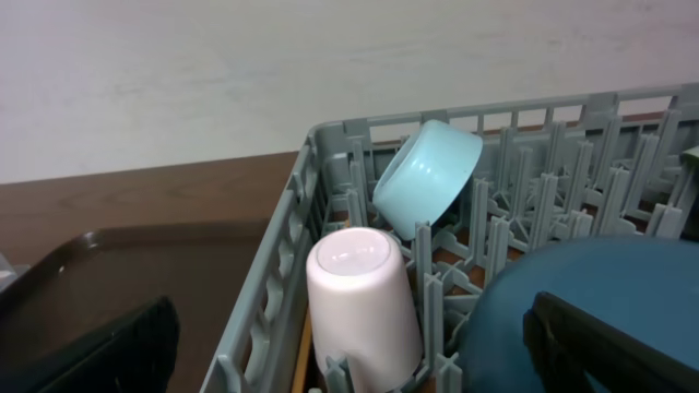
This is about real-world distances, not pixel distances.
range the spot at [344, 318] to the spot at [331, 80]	450 millimeters.
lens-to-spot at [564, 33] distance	520 millimeters.
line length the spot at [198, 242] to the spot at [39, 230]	278 millimeters.
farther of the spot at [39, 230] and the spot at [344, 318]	The spot at [39, 230].
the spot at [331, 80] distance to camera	566 millimeters.
